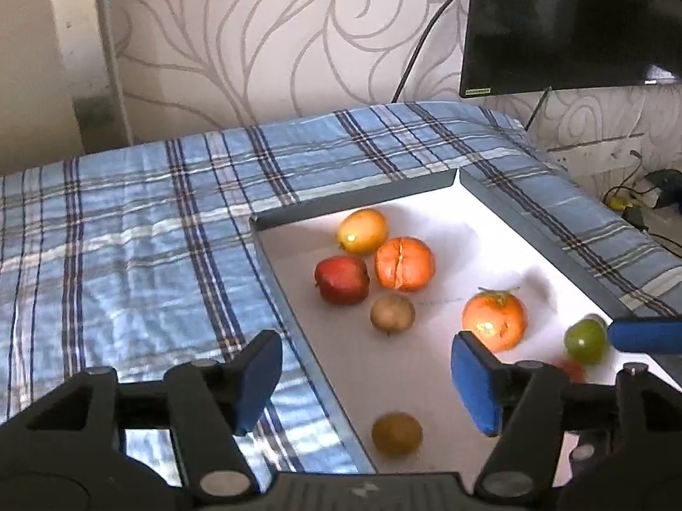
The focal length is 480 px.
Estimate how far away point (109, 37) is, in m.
0.47
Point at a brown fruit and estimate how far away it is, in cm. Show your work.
Position in the image: (393, 313)
Opposite edges: (370, 314), (415, 314)
Size in pixels = 415 − 370 = 45 px
Actual size ≈ 2.7 cm
Depth = focal length × actual size / size in pixels = 480 × 2.7 / 45 = 28.8 cm
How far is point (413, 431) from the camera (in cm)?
21.4
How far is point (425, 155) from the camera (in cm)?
46.8
